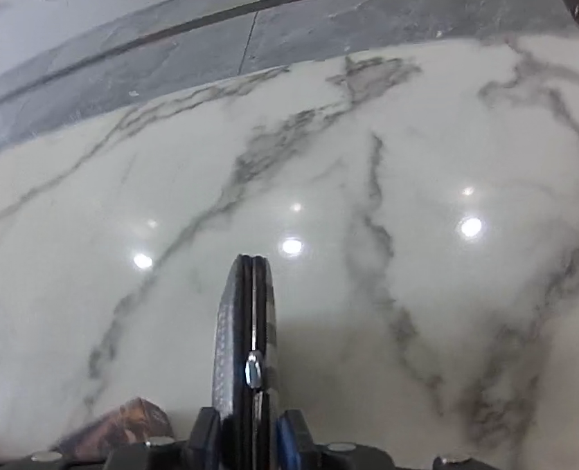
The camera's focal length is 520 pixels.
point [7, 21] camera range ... 1557 millimetres
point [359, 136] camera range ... 286 millimetres
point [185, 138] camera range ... 340 millimetres
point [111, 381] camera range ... 246 millimetres
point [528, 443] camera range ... 167 millimetres
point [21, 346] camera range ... 284 millimetres
